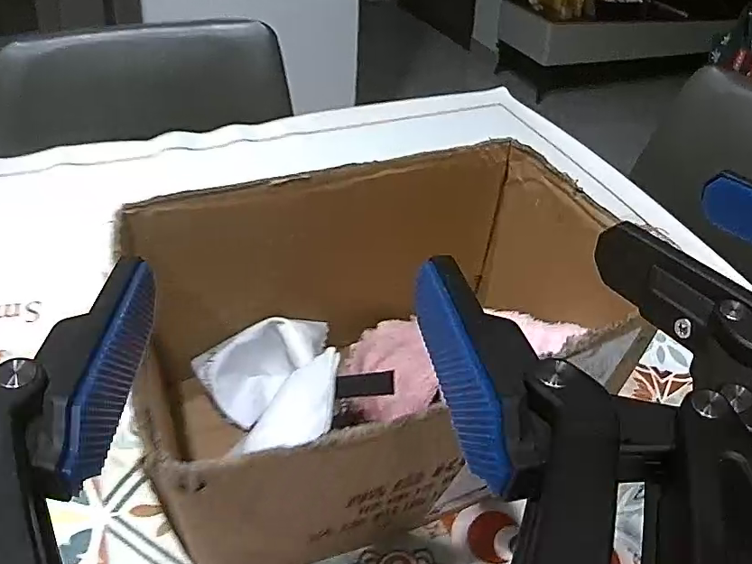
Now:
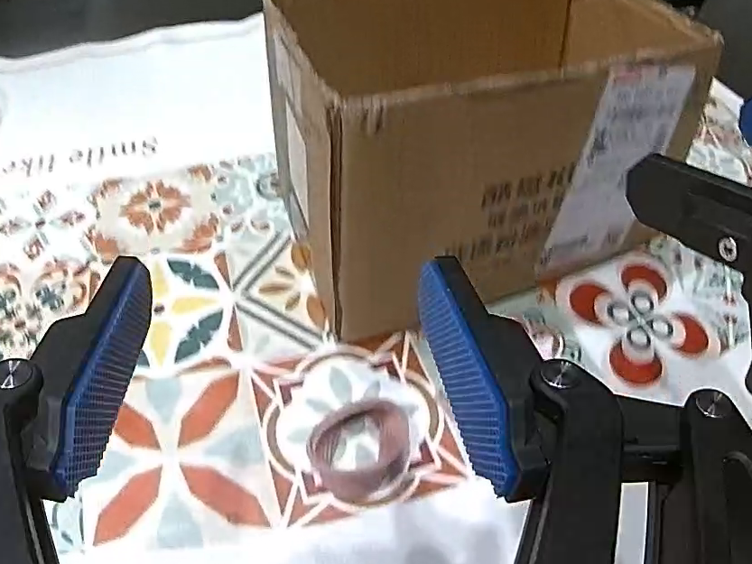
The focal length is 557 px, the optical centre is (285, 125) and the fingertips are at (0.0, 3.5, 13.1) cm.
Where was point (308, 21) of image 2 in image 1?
[170, 242]
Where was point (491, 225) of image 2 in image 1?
[363, 512]
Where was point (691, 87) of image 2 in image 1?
[631, 344]
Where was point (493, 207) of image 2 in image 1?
[363, 503]
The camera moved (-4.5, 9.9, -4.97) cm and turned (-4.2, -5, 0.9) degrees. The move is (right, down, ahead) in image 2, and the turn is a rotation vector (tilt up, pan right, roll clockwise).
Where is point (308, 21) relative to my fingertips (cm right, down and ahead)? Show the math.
In image 1: (170, 242)
Lens distortion: small
Without the rotation = (170, 242) rotated by (4.2, 5, -0.9) degrees = (223, 200)
Parallax in y = 200 - 21 = 179 px
Pixels from centre = 200 - 125 = 75 px
Depth = (focal length · move down - pixels from centre · move ahead) / parallax = (557 · 9.9 - 75 · (-4.97)) / 179 = (5514.3 - (-372.75)) / 179 = 5887.05 / 179 = 32.9 cm
Right of the camera = (x - centre x) · depth / focal length = (308 - 285) · 32.9 / 557 = 1.4 cm
Down from the camera = (y - centre y) · depth / focal length = (21 - 125) · 32.9 / 557 = -6.1 cm
Offset = (right, down, depth) - fingertips = (1.4, -6.1, 32.9) - (0.0, 3.5, 13.1) = (1.4, -9.6, 19.8) cm
If I closed now, would that point be between the fingertips? no
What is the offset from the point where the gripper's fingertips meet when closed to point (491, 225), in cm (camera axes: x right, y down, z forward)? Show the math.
In image 1: (363, 512)
Lens distortion: too large to triangulate
Depth ≈ 24.7 cm
Right of the camera ≈ 9.7 cm
Down from the camera ≈ 4.7 cm
Offset = (right, down, depth) - fingertips = (9.7, 4.7, 24.7) - (0.0, 3.5, 13.1) = (9.7, 1.2, 11.6) cm
If I closed now, would that point be between the fingertips? no
